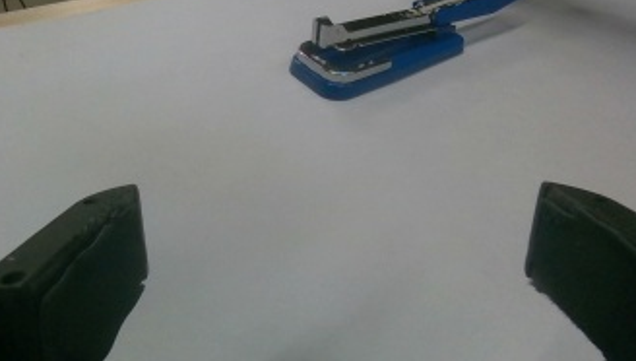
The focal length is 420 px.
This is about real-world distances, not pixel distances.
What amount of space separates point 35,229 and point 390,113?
7.84 inches

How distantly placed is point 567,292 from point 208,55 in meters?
0.279

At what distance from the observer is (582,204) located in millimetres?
81

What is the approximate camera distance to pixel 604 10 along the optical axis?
0.413 metres

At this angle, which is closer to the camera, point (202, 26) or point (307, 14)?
point (202, 26)

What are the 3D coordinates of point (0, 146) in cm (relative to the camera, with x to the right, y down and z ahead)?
(-17.2, -1.8, 21.7)

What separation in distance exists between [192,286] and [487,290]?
0.389ft

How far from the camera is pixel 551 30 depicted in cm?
37.1

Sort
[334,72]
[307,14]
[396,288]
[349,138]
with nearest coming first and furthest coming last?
[396,288]
[349,138]
[334,72]
[307,14]

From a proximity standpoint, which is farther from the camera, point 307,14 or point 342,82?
point 307,14

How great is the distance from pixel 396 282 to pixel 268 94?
0.151 m

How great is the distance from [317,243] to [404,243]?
0.039 metres

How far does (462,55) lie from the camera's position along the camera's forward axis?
326 mm

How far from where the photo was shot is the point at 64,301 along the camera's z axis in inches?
2.44

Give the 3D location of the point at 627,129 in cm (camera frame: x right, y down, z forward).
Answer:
(19.0, -3.2, 26.8)

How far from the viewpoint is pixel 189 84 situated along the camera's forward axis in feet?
0.898

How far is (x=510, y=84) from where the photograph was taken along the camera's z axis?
0.978 ft

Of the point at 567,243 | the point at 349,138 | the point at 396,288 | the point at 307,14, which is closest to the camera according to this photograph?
the point at 567,243

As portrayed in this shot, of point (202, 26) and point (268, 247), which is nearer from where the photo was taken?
point (268, 247)

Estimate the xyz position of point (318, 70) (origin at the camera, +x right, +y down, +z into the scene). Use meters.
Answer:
(0.000, -0.070, 0.269)

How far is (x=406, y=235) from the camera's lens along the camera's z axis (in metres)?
0.192

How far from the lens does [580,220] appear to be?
80 mm

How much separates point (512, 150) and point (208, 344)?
0.192m
